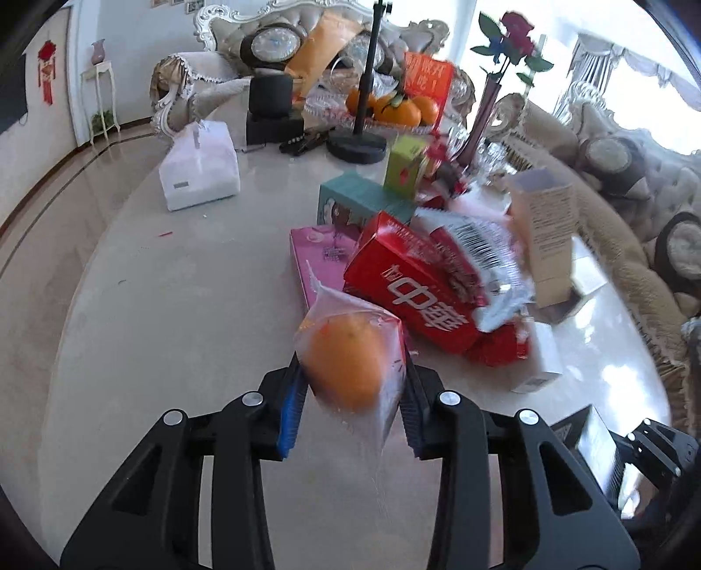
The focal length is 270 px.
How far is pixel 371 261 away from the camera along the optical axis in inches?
5.68

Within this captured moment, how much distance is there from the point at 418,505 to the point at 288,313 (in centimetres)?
15.5

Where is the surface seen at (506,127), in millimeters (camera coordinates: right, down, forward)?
(785, -789, 1019)

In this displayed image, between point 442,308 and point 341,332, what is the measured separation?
79mm

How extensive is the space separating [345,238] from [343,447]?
0.147 metres

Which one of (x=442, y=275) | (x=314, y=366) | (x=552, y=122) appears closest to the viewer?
(x=314, y=366)

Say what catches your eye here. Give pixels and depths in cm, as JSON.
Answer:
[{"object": "white tissue bag", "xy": [200, 171], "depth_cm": 23.5}, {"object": "silver wrapper", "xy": [486, 250], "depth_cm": 13.4}, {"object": "red carton", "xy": [416, 298], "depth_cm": 15.0}, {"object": "pink box", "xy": [316, 259], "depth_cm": 18.9}, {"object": "tall beige box", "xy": [547, 236], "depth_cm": 16.9}, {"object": "rose vase", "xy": [486, 118], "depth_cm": 36.3}]

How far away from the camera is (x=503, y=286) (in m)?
0.128

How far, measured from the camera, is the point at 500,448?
62 millimetres

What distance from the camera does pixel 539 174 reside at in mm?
164

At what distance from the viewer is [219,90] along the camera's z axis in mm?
931

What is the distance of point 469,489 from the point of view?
42 millimetres

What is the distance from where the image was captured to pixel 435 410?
7.5 cm

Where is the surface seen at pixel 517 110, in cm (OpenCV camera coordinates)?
(82.9, -85.9, 93.3)

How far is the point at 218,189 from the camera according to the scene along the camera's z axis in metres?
0.259

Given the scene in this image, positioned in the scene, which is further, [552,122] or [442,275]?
[552,122]

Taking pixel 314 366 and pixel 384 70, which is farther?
pixel 384 70

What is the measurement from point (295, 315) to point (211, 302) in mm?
66
